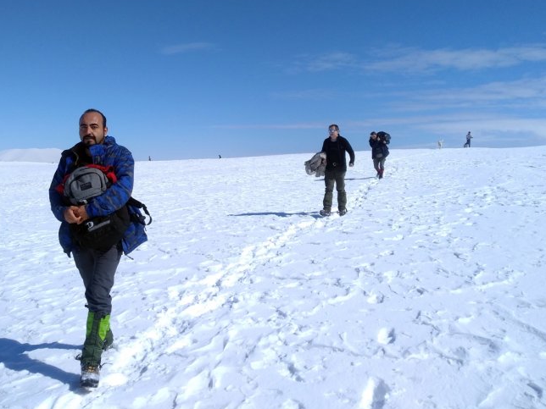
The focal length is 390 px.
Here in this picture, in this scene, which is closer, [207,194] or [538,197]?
[538,197]

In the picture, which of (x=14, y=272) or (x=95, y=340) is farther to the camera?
(x=14, y=272)

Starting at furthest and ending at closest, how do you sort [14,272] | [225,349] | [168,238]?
[168,238] > [14,272] > [225,349]

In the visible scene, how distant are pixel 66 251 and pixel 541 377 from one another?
4.29 metres

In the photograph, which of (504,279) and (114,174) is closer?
(114,174)

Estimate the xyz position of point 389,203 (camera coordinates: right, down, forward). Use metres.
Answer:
(3.52, -0.02, 12.02)

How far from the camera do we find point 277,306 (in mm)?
5084

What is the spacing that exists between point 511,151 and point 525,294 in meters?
29.9

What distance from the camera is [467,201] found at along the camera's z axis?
11.5m

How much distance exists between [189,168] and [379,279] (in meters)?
29.3

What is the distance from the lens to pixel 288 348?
4016 millimetres

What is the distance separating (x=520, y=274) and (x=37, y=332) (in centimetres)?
655

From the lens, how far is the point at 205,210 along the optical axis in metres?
13.1

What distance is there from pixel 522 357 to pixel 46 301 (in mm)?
6104

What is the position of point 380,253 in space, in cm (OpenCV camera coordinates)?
(191, 88, 707)

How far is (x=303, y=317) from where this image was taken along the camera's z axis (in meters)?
4.72

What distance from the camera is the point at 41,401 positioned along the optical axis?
3.26 meters

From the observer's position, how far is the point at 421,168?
22.4 meters

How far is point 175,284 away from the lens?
20.1ft

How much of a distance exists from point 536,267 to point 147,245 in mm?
7387

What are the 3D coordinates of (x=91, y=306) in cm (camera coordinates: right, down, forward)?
(-162, 91, 345)

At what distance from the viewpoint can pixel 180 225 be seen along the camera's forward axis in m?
10.8

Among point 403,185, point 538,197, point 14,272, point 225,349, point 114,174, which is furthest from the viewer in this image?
point 403,185
